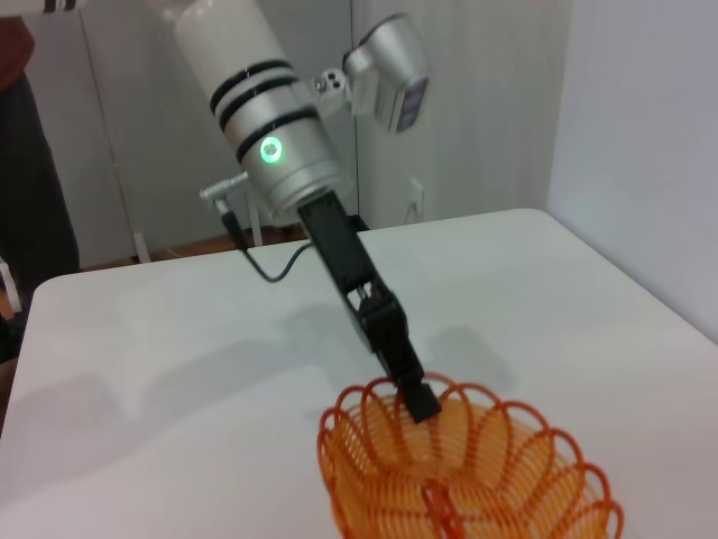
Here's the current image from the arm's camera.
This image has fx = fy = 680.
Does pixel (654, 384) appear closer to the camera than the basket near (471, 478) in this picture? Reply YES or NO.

NO.

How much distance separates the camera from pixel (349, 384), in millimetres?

582 millimetres.

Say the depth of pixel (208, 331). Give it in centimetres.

64.8 centimetres.

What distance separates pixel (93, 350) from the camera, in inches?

24.5 inches.

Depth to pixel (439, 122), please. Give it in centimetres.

129.3 centimetres.

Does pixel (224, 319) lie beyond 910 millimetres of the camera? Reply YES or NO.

NO.

